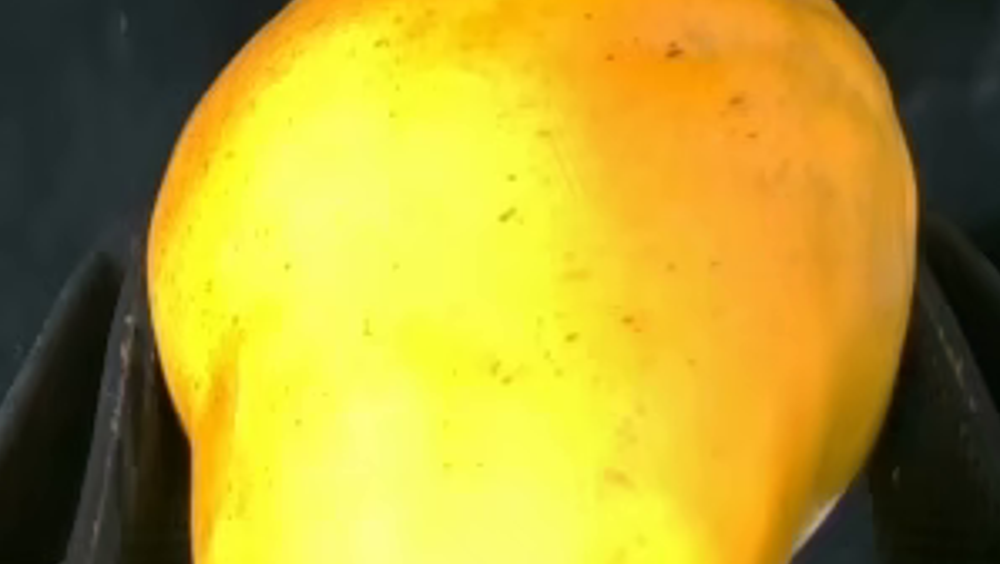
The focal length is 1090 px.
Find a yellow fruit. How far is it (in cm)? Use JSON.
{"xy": [528, 270], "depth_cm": 7.3}
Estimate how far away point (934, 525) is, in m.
0.091
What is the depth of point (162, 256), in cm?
9.1
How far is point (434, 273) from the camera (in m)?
0.074
